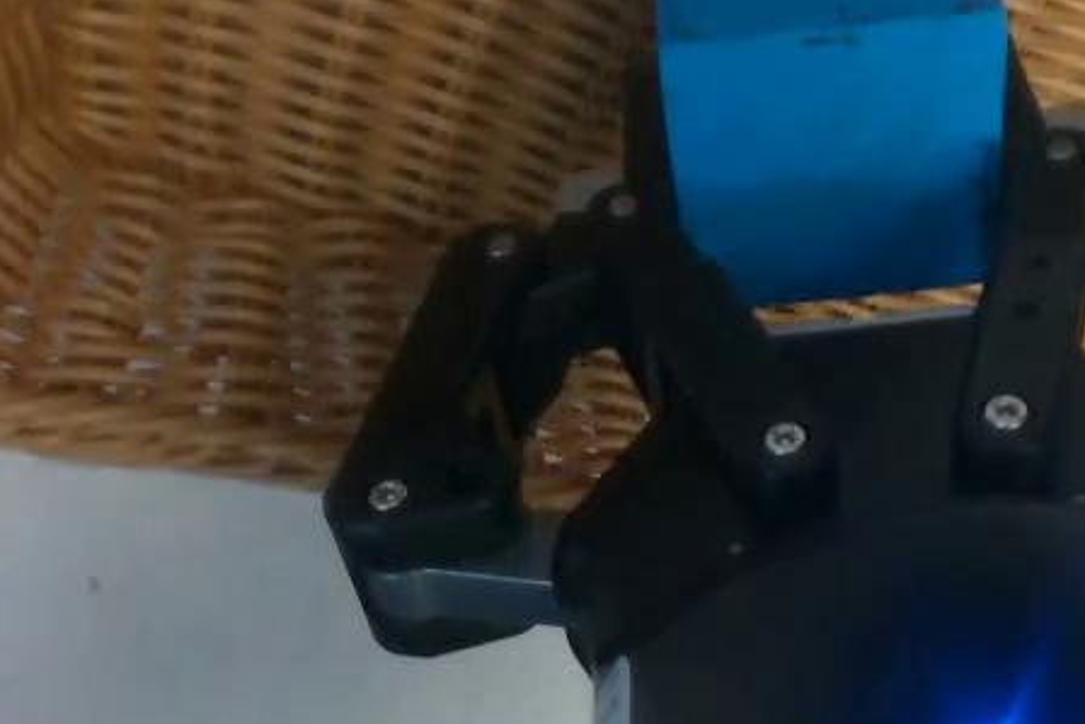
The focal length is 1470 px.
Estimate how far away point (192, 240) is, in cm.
28.7
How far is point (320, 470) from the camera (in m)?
0.269
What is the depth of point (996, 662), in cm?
10.9
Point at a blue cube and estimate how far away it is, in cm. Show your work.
Pixel: (793, 66)
Endpoints: (664, 109), (1006, 72)
Size in pixels = √((1006 - 664)² + (109 - 72)²) = 344 px
True size ≈ 4.3 cm
Depth = focal length × true size / size in pixels = 1470 × 4.3 / 344 = 18.4 cm
